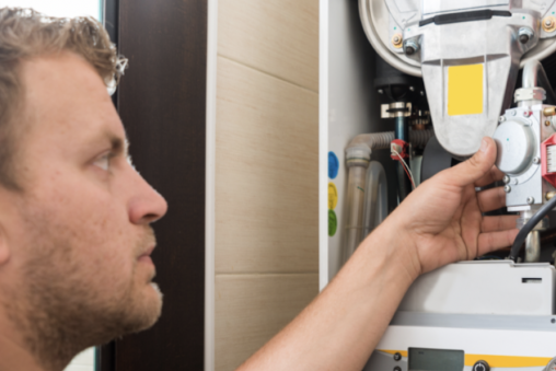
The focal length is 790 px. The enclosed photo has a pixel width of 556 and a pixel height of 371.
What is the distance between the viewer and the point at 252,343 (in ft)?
5.19

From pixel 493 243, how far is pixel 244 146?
21.1 inches

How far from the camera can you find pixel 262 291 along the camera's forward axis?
163cm

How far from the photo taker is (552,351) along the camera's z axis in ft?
3.68

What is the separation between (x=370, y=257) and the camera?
4.10ft

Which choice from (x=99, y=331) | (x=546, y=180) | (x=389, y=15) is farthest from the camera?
(x=389, y=15)

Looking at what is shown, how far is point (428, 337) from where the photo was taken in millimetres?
1222

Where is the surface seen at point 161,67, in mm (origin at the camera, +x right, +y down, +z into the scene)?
(-195, -198, 1379)

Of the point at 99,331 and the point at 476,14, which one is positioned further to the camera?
the point at 476,14

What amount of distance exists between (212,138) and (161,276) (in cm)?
29

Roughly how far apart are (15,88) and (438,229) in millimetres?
745

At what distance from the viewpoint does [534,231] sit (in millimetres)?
1223

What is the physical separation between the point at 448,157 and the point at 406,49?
0.21 m

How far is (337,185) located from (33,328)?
74 cm

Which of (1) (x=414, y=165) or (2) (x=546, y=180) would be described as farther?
(1) (x=414, y=165)

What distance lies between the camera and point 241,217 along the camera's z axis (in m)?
1.56

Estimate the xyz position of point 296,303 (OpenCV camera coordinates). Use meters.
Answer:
(0.04, 0.26, 1.74)

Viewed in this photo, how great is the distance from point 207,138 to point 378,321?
49 cm

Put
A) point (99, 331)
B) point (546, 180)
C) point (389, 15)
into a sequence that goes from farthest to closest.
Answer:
point (389, 15)
point (546, 180)
point (99, 331)

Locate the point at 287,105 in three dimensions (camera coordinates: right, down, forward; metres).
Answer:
(0.02, -0.17, 1.73)

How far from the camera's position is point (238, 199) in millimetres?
1556

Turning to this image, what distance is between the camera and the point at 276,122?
169 centimetres

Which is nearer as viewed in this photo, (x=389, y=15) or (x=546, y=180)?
(x=546, y=180)
